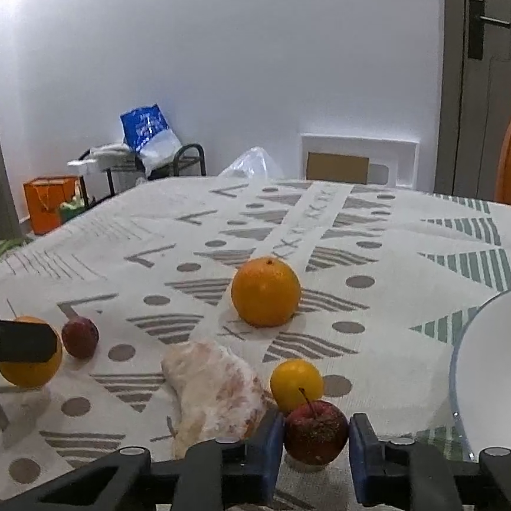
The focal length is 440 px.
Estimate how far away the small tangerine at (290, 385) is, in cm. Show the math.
Physical size ≈ 2.4 cm
Edge pixels: (271, 394), (319, 372)
Size in pixels = √((319 − 271)² + (394 − 372)²) = 53 px
Distance from the camera = focal length × physical size / size in pixels = 440 × 2.4 / 53 = 19.9 cm
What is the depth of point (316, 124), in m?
1.617
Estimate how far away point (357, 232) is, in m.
0.359
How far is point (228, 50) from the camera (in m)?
1.539
